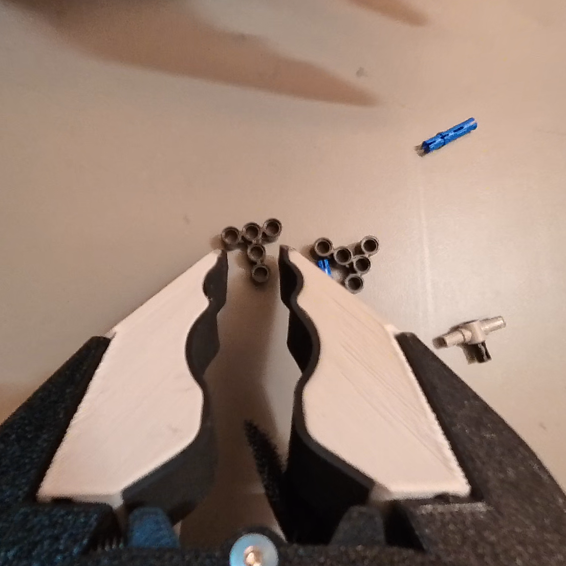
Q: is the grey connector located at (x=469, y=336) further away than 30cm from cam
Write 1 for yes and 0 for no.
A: 0
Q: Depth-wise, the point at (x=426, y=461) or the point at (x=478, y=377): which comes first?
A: The point at (x=426, y=461)
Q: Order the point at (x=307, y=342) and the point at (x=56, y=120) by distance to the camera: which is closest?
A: The point at (x=307, y=342)
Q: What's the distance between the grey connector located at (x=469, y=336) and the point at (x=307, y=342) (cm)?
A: About 8.8cm
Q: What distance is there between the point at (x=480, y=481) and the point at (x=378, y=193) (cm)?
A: About 12.5cm
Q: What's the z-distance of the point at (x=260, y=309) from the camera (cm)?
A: About 15.8cm
